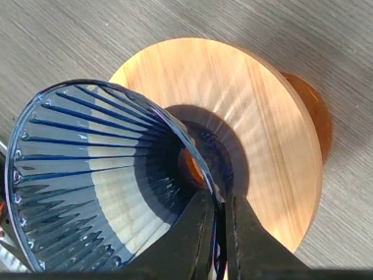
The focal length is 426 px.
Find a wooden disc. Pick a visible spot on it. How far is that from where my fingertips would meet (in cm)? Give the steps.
Where the fingertips would meet: pixel (218, 201), depth ≈ 14.9 cm
Wooden disc: pixel (262, 105), depth ≈ 17.5 cm
Ahead = object depth - fingertip depth = 17.5 - 14.9 = 2.6 cm
Right of the fingertips ≈ 1.7 cm
Down from the fingertips ≈ -3.6 cm
Total distance = √(ahead² + right² + down²) = √(2.6² + 1.7² + (-3.6)²) = 4.8 cm
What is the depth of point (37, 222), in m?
0.168
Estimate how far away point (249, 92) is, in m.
0.177
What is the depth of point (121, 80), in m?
0.204
